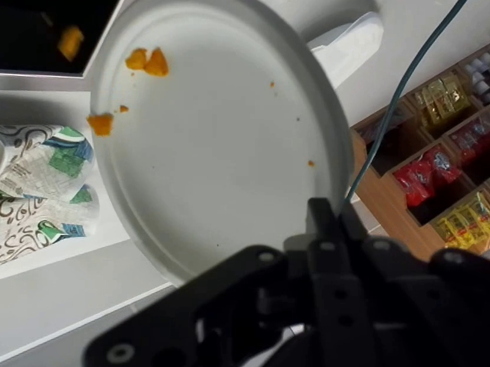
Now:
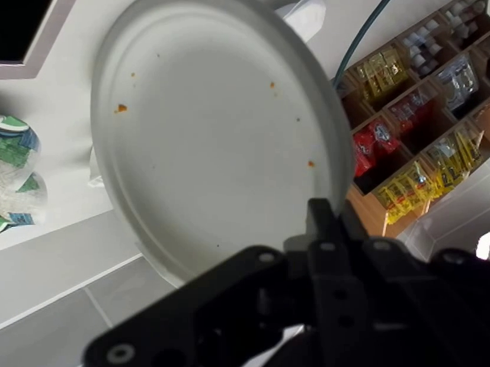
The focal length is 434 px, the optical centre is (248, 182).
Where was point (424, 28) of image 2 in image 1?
[488, 54]
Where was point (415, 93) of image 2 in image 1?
[477, 121]
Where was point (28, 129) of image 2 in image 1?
[84, 141]
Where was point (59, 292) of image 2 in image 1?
[106, 308]
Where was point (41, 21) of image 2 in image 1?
[101, 34]
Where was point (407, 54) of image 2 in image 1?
[469, 80]
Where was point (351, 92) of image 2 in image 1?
[408, 119]
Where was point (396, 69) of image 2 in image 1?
[457, 96]
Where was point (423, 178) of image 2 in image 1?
[487, 210]
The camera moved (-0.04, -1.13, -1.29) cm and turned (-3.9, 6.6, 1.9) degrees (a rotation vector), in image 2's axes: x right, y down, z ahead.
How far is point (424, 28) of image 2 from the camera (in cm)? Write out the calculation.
Same point in image 1: (488, 54)
Lens distortion: small
Corrected for the turn = (488, 54) rotated by (3.9, -6.6, -1.9) degrees = (426, 22)
Parallax in y = 22 - 28 = -6 px, too small to triangulate
Depth ≈ 114.9 cm
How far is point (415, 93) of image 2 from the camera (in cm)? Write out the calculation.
Same point in image 1: (477, 121)
Lens distortion: small
Corrected for the turn = (477, 121) rotated by (3.9, -6.6, -1.9) degrees = (416, 88)
Parallax in y = 88 - 93 = -5 px, too small to triangulate
Depth ≈ 108.5 cm
